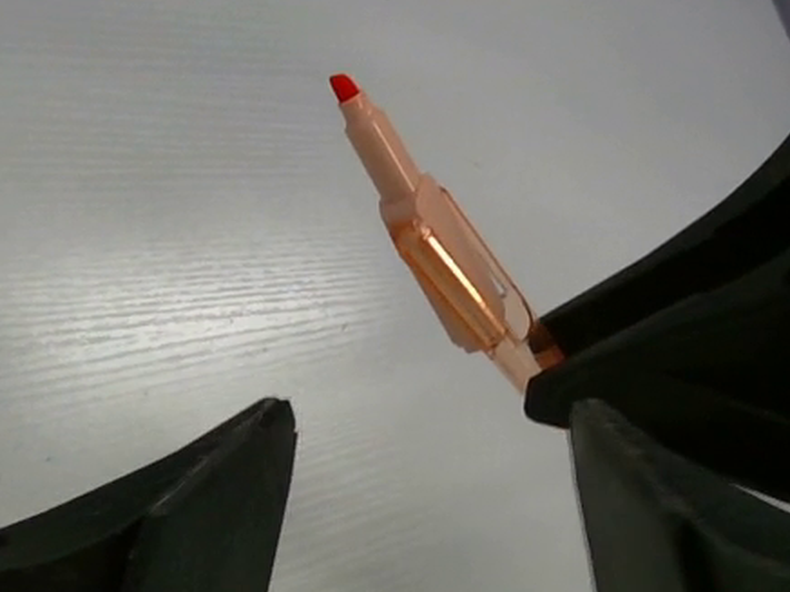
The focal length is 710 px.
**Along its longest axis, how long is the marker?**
90 mm

